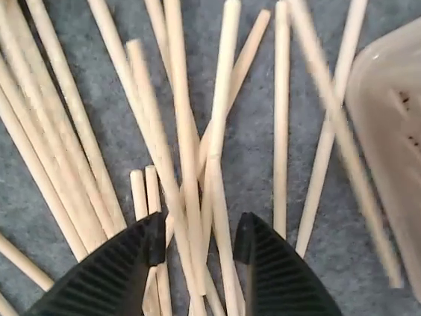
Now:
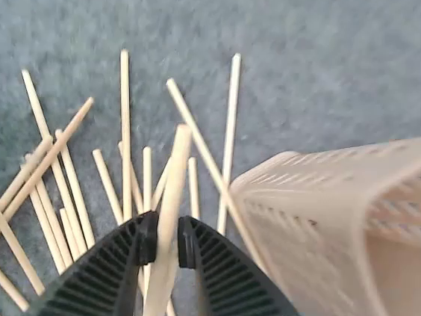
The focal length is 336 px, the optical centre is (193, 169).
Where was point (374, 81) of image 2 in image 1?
out of view
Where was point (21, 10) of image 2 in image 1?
out of view
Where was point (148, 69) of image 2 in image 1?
out of view
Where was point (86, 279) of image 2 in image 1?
on the gripper
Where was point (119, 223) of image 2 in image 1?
[140, 127]
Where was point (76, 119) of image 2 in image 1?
out of view
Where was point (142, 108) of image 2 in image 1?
out of view
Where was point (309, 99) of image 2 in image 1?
out of view
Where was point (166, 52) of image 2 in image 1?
out of view
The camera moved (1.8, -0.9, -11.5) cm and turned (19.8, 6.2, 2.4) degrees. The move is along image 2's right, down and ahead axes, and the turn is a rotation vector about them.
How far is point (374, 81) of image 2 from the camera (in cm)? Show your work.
Same point in image 1: out of view, so can't triangulate
Depth by eye ≈ 28.1 cm
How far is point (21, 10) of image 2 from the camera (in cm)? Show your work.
Same point in image 1: out of view, so can't triangulate
Depth by eye ≈ 23.5 cm
